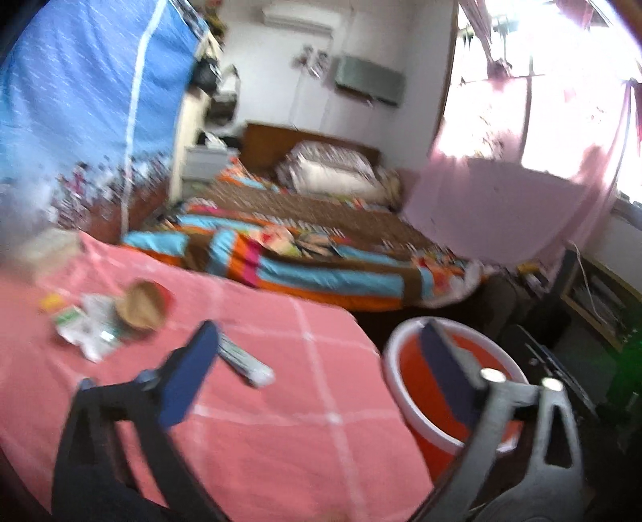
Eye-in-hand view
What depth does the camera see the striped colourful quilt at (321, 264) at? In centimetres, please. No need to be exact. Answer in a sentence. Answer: The striped colourful quilt at (321, 264) is at a depth of 63 cm.
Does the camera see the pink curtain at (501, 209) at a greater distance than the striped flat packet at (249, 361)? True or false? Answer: True
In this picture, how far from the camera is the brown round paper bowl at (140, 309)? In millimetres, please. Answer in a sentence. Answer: In camera coordinates, the brown round paper bowl at (140, 309) has a depth of 180 mm.
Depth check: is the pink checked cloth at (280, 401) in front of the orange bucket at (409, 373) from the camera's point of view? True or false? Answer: True
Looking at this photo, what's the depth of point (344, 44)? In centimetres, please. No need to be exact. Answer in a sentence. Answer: In this image, the depth of point (344, 44) is roughly 191 cm.
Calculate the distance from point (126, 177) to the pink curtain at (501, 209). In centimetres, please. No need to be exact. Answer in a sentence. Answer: A string stretched from point (126, 177) to the pink curtain at (501, 209) would measure 188 cm.
